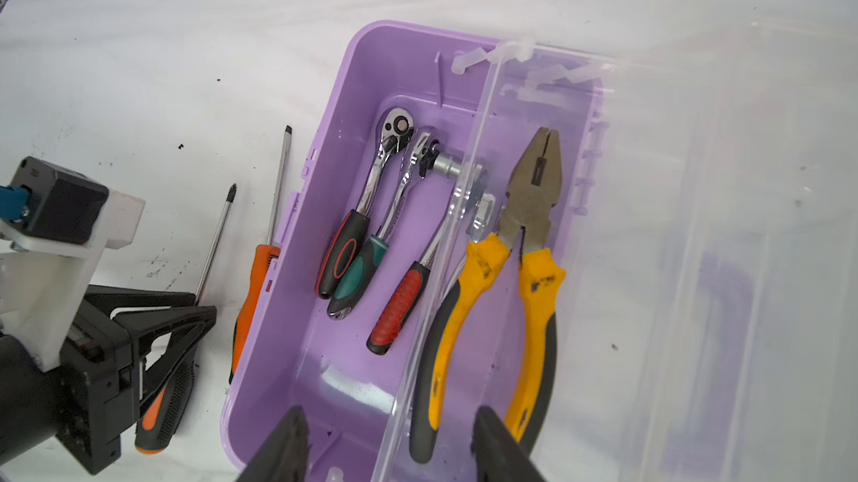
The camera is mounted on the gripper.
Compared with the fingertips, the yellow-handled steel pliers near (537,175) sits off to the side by 8 cm right.
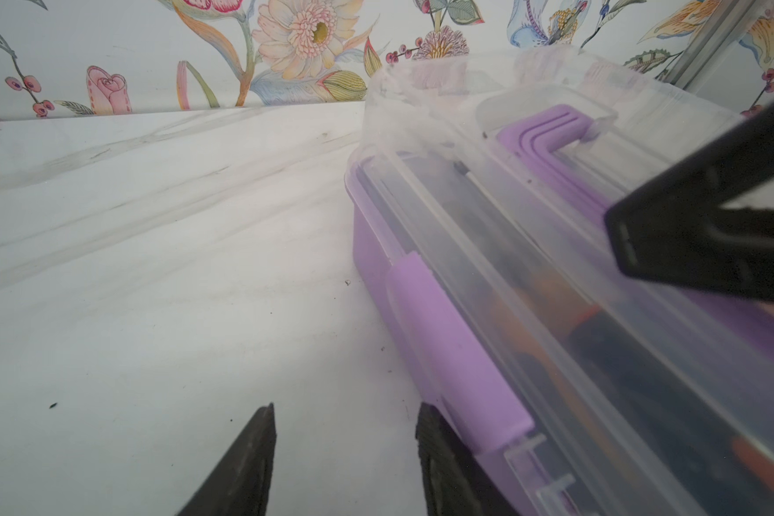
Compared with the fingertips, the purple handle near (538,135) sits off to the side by 7 cm right.
